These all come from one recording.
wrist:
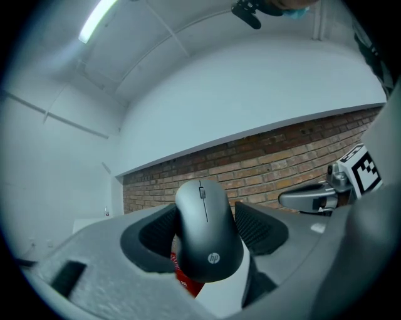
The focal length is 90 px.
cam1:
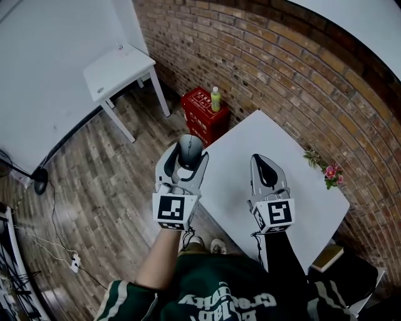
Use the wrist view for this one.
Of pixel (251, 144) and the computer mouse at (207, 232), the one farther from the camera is pixel (251, 144).
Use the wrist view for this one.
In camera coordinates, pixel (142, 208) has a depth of 36.9 in.
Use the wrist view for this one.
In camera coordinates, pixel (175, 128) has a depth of 30.0 in.
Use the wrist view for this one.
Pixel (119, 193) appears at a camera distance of 47.8 in.
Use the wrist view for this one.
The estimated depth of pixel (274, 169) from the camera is 20.2 in.
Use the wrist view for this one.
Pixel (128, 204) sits 43.4 in from the camera.
